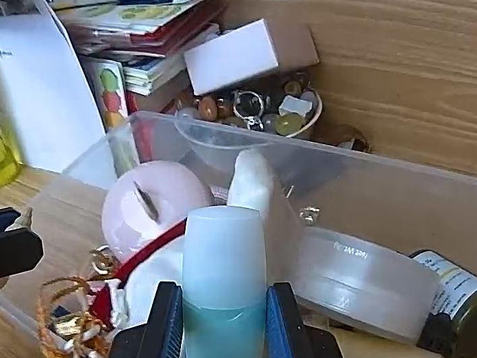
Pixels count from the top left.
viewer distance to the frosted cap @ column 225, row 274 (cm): 11.5
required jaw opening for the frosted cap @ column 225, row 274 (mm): 24
